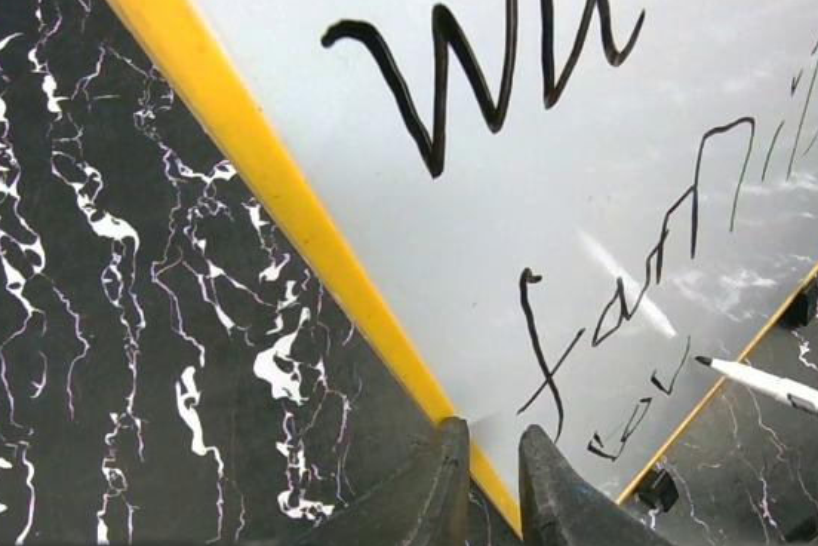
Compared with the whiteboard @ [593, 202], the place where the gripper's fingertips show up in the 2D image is lower.
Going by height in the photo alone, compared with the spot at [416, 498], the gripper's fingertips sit higher.
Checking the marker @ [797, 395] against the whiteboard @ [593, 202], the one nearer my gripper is the whiteboard.
